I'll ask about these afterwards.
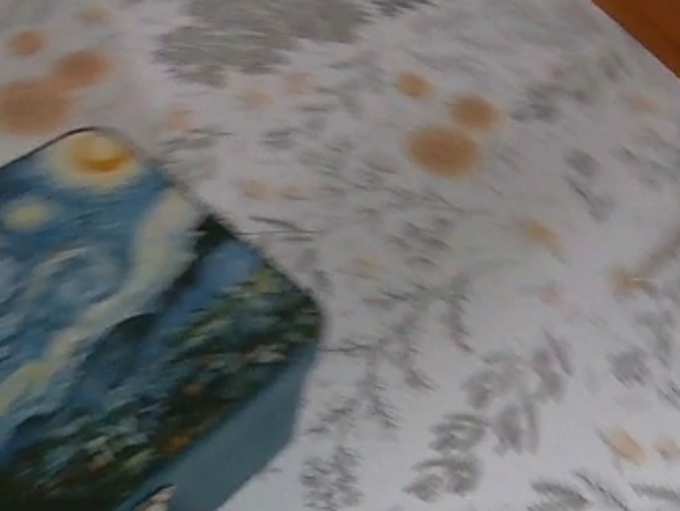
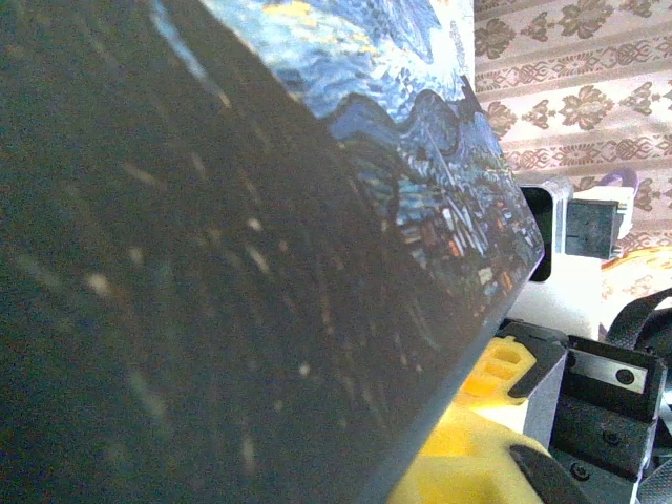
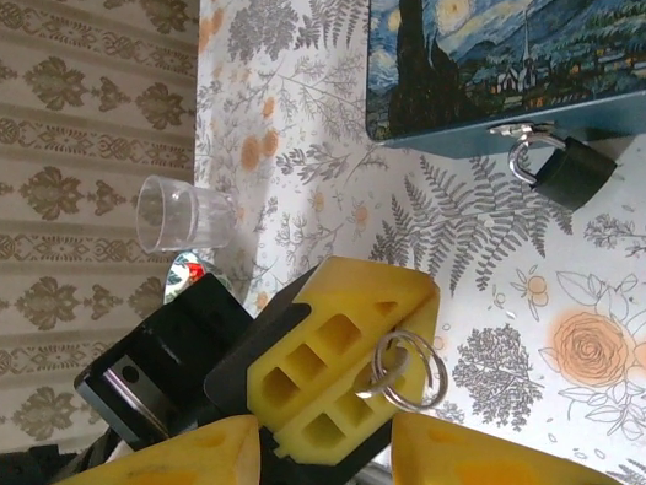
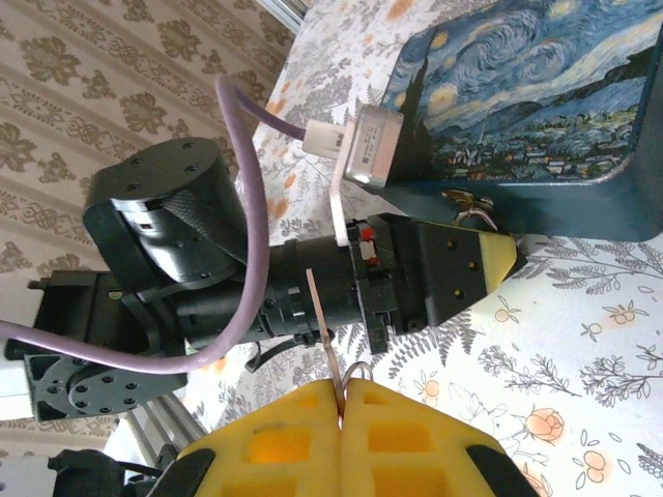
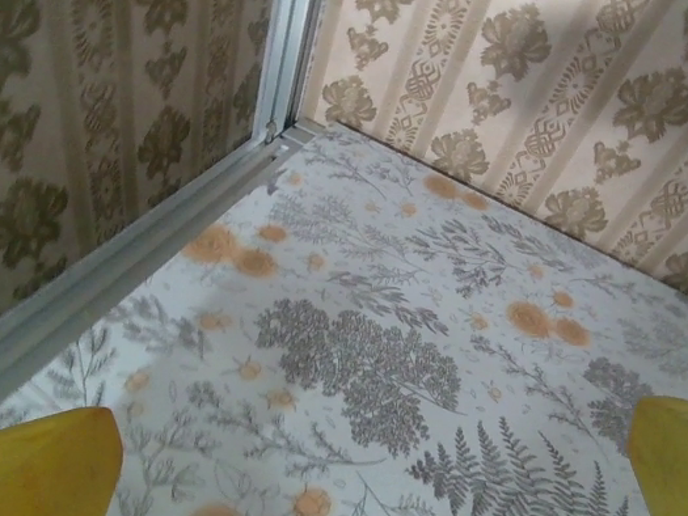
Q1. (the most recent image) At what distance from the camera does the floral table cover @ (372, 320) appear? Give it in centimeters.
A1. 40.3 cm

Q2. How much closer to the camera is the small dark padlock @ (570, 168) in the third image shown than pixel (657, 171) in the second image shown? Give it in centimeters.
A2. 35.2 cm

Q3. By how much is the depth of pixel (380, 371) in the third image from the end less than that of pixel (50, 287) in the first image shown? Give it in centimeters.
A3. 11.6 cm

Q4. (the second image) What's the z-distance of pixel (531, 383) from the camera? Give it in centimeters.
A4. 12.9 cm

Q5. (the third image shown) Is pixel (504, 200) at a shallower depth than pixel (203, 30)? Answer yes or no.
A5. Yes

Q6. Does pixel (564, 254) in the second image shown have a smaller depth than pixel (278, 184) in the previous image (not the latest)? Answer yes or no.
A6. Yes

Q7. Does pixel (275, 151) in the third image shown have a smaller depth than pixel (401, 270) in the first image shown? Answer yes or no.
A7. No

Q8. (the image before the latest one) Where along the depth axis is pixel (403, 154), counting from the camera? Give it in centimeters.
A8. 26.1 cm

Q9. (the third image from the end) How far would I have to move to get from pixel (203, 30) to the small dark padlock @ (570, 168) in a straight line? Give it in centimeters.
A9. 55.0 cm

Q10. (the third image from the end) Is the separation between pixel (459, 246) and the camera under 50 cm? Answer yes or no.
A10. Yes

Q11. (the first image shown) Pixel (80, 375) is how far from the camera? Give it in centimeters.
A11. 22.9 cm

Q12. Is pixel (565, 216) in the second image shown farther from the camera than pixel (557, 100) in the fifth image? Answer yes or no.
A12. No

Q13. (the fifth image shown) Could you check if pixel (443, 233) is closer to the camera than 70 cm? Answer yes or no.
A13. Yes

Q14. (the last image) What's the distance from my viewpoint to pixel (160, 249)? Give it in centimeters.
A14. 42.6 cm

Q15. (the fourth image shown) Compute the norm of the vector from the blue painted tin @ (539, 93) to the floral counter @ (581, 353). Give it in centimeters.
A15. 13.8 cm

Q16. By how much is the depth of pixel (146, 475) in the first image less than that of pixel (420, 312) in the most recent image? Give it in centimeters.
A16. 20.8 cm

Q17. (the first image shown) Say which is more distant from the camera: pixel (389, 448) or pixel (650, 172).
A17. Pixel (650, 172)

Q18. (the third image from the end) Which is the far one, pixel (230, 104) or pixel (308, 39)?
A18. Pixel (230, 104)

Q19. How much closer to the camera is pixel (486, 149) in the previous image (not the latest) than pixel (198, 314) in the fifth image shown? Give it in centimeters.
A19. 15.3 cm

